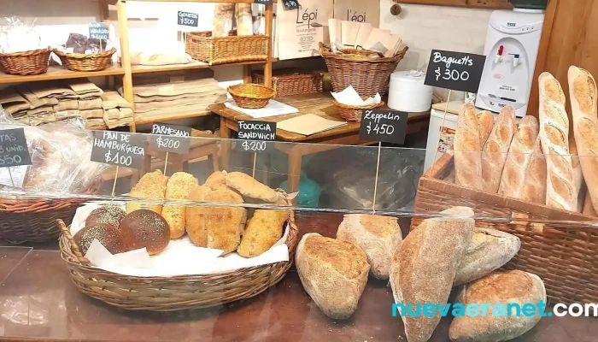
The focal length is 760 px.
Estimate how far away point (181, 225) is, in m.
1.755
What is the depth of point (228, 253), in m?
1.699
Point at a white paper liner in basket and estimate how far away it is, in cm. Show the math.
Pixel: (172, 256)
Edge pixels: (72, 233), (287, 261)
Size in the image = √((287 − 72)² + (261 − 233)²) = 217 px
True size ≈ 46.5 cm
Distance from the camera = focal length × true size / size in the image = 760 × 46.5 / 217 = 162.9 cm
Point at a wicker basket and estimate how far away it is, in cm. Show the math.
Pixel: (174, 285)
Edge pixels: (73, 281), (284, 276)
Size in the image = √((284 − 73)² + (281 − 276)²) = 211 px
True size ≈ 43.7 cm
Distance from the camera = focal length × true size / size in the image = 760 × 43.7 / 211 = 157.4 cm
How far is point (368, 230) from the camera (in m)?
1.722
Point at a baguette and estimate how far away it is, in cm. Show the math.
Pixel: (555, 144)
Edge pixels: (547, 73), (565, 209)
Size in the image = √((565 − 547)² + (209 − 73)²) = 137 px
True size ≈ 33.2 cm
Distance from the camera = focal length × true size / size in the image = 760 × 33.2 / 137 = 184.2 cm
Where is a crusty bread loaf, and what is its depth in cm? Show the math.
Pixel: (585, 126)
Edge pixels: (580, 68), (595, 209)
Size in the image = √((595 − 580)² + (209 − 68)²) = 142 px
True size ≈ 34.7 cm
Distance from the camera = focal length × true size / size in the image = 760 × 34.7 / 142 = 185.7 cm
